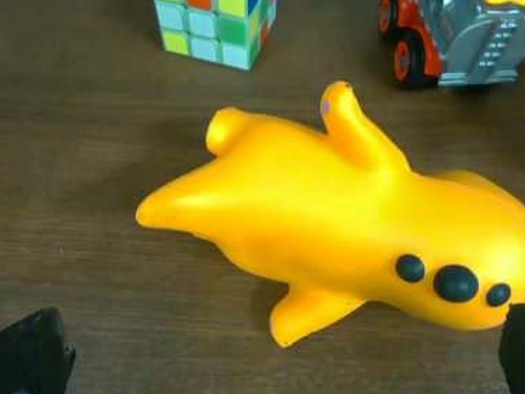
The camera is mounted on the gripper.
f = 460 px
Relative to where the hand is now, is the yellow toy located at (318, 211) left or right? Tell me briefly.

To reach the yellow toy located at (318, 211), the hand has to go right.

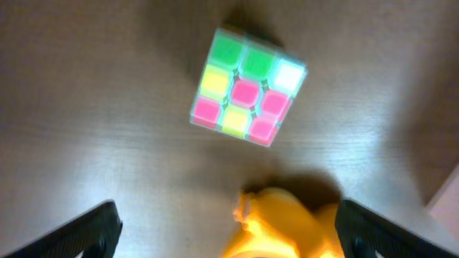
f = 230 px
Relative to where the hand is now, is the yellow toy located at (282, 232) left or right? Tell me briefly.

To reach the yellow toy located at (282, 232), the hand has to go right.

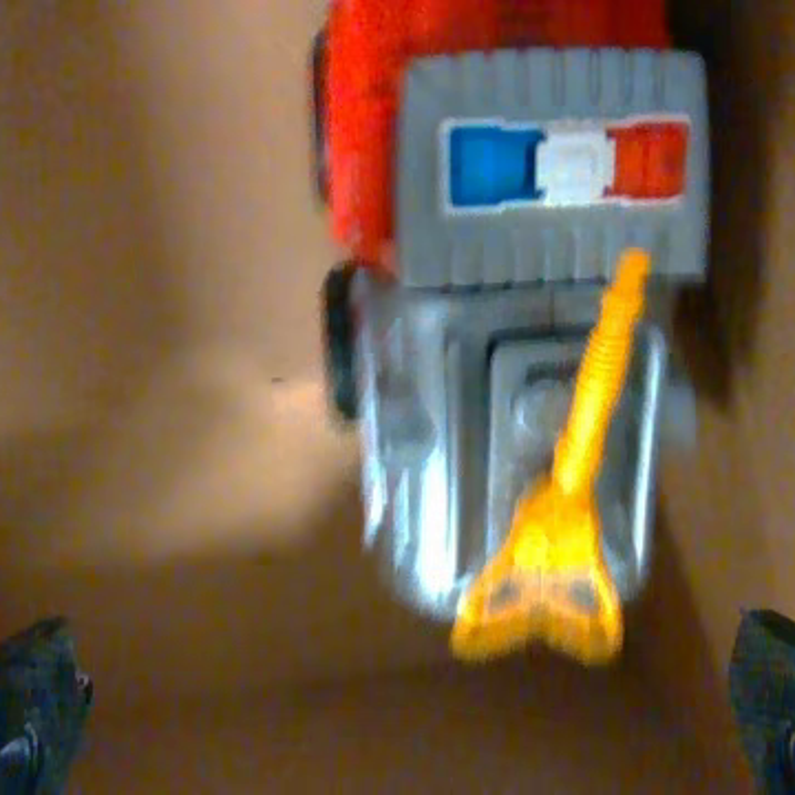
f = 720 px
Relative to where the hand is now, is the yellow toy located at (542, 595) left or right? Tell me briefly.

To reach the yellow toy located at (542, 595), the hand has to go right.

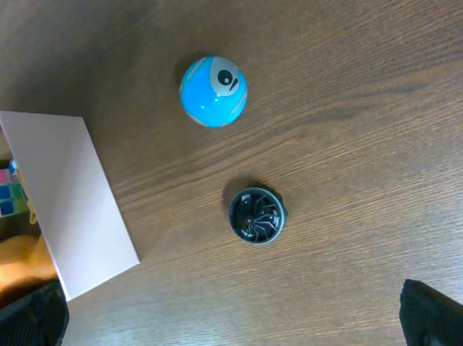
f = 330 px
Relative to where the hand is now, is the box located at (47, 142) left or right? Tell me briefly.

To reach the box located at (47, 142), the hand has to go left.

